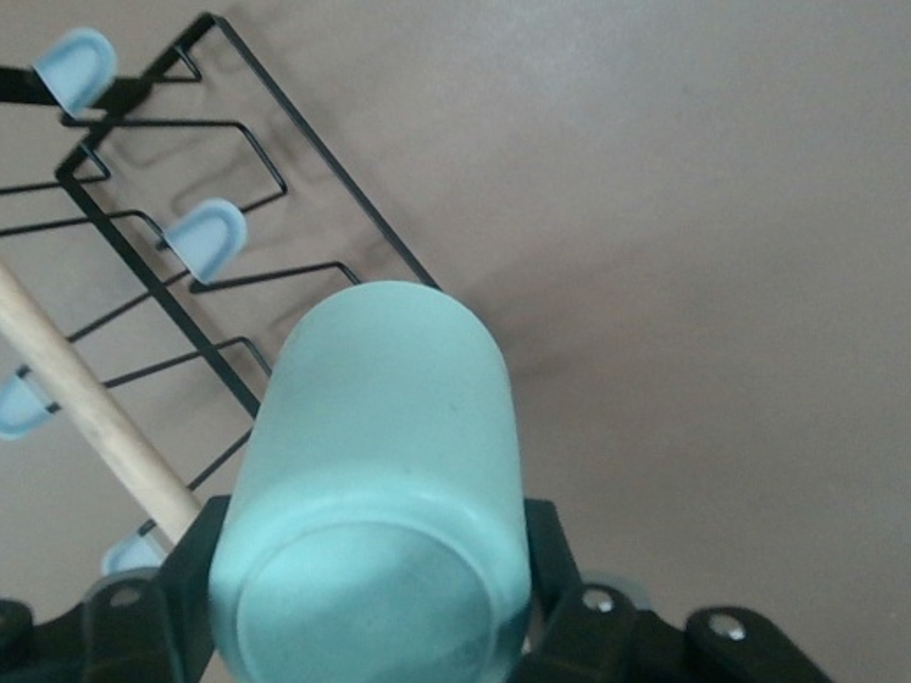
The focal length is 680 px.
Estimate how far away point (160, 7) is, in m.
0.358
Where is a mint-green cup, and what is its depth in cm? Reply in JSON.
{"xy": [369, 578], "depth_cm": 10.9}
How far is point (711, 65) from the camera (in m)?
0.312
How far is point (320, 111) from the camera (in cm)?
35.3
